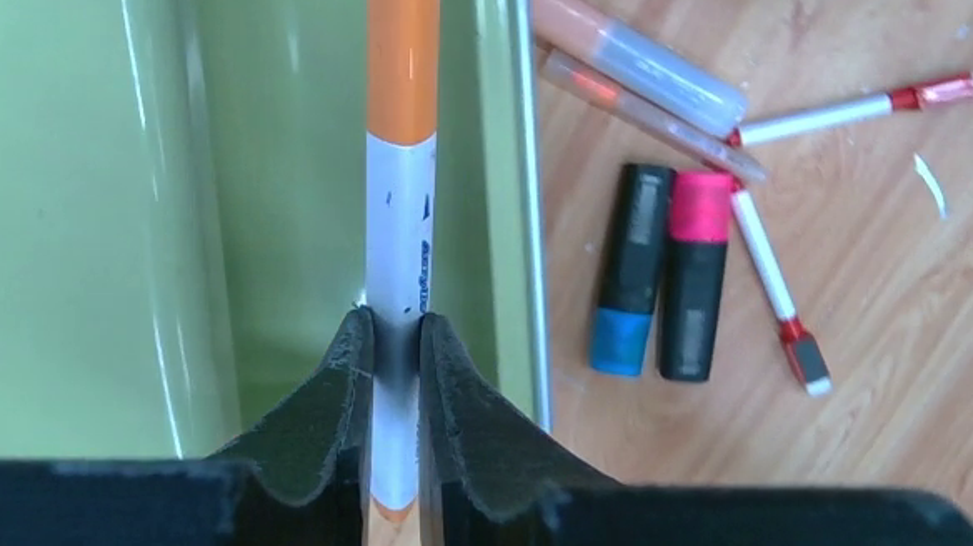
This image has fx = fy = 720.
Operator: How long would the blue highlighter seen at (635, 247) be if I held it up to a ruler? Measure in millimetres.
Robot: approximately 105 millimetres
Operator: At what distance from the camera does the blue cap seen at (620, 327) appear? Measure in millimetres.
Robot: approximately 354 millimetres
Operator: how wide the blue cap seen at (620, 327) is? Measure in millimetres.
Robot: approximately 27 millimetres
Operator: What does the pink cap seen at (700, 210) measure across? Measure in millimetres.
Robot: approximately 27 millimetres
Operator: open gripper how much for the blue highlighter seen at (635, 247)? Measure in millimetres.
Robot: approximately 26 millimetres
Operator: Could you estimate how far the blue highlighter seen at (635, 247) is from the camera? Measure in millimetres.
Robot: approximately 350 millimetres
